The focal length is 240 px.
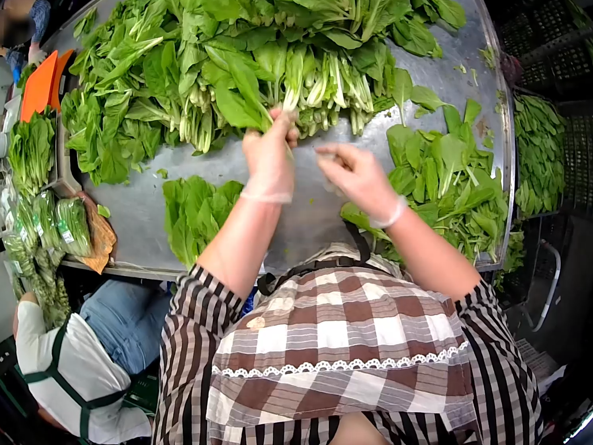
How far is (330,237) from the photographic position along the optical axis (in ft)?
1.953

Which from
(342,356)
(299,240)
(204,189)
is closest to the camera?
(342,356)

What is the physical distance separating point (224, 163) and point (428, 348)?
50.7 centimetres

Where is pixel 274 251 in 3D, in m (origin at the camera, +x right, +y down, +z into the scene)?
(-0.052, 0.068, 0.576)

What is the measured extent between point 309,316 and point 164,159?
0.517m

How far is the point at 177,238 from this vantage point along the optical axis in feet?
1.650

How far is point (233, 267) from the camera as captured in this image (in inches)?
12.09

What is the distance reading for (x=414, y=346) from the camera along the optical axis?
0.178m

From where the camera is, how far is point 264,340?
0.712 feet

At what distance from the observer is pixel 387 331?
20.9 centimetres

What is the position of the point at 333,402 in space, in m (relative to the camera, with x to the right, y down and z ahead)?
(0.027, 0.138, 0.148)

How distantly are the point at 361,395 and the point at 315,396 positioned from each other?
3.6 centimetres

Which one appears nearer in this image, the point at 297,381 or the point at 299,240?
the point at 297,381

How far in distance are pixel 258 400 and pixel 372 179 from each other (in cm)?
28.6

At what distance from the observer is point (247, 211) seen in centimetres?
31.7

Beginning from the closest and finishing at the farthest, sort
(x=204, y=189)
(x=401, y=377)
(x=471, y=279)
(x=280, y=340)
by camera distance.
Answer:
1. (x=401, y=377)
2. (x=280, y=340)
3. (x=471, y=279)
4. (x=204, y=189)

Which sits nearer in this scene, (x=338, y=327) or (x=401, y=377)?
(x=401, y=377)

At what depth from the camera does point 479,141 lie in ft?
1.459

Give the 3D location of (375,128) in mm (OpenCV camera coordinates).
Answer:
(171, -203, 481)

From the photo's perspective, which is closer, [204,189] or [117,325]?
[204,189]

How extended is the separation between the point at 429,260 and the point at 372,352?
170mm

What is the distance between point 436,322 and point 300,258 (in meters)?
0.414

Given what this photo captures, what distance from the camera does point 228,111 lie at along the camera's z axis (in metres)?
0.307
